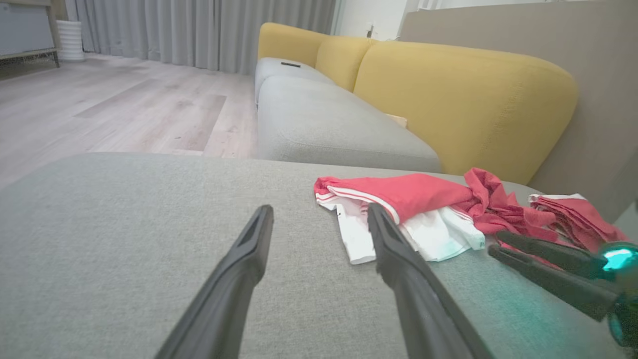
I'd like the distance from the camera to the yellow backrest at pixel column 463, row 94. Report lengths in centimetres. Digits only. 78.8
I'd like the distance from the camera to the spot at column 84, row 200. Report lengths in centimetres. Digits only. 26.4
I'd like the distance from the camera to the spot at column 54, row 67. Report lengths in centimetres. Digits only. 198.4
I'd like the distance from the camera to the spot at column 92, row 218. Report lengths in centimetres. Digits only. 24.2
I'd like the distance from the camera to the spot at column 239, row 22. Report lengths in centimetres. Digits only. 305.6
I'd like the distance from the camera to the spot at column 227, row 174. Report lengths in centimetres. Digits only. 36.6
Quick one: depth of the spot at column 534, row 305, in centimetres? Digits only. 25.2
Guess how far the spot at column 579, row 24 is from the lens. Report lengths in centimetres. Digits only. 71.3
